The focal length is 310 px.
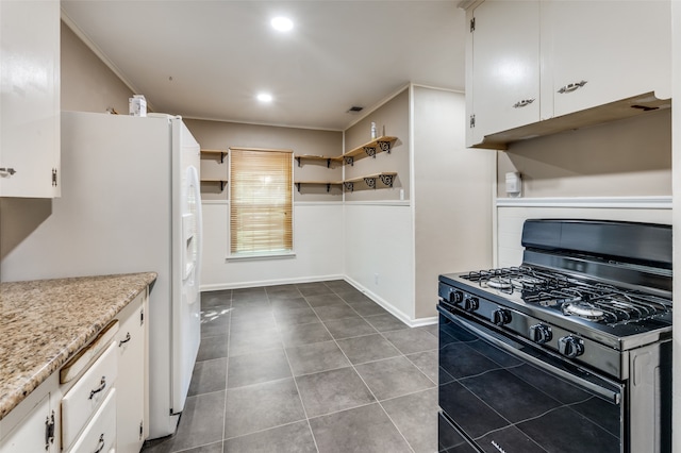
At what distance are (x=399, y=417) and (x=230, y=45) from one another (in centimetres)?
301

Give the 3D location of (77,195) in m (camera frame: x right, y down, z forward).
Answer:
(-1.33, -0.16, 1.55)

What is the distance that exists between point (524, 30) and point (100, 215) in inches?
92.9

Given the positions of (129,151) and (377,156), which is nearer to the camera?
(129,151)

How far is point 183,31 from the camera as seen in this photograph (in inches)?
91.8

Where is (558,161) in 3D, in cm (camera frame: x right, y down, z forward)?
(117, -35, 166)

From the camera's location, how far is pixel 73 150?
1.54 meters

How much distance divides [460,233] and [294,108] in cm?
267

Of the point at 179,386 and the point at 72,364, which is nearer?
the point at 72,364

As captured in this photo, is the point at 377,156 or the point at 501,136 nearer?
the point at 501,136

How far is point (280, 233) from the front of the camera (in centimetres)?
501

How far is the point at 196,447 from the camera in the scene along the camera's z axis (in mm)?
1648

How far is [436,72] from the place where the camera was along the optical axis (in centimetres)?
304

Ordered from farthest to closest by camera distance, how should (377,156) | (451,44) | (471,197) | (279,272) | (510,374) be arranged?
(279,272) > (377,156) > (471,197) > (451,44) > (510,374)

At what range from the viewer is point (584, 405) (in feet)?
3.02

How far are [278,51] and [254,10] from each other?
568 millimetres

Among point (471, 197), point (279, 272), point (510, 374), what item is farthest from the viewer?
point (279, 272)

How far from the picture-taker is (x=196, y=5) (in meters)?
2.04

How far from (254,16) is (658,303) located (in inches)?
106

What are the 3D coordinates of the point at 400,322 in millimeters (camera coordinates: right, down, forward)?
(656, 1051, 3359)

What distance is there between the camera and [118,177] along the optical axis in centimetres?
160

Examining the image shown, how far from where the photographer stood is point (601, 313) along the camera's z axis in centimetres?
98

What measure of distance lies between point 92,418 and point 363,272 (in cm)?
372
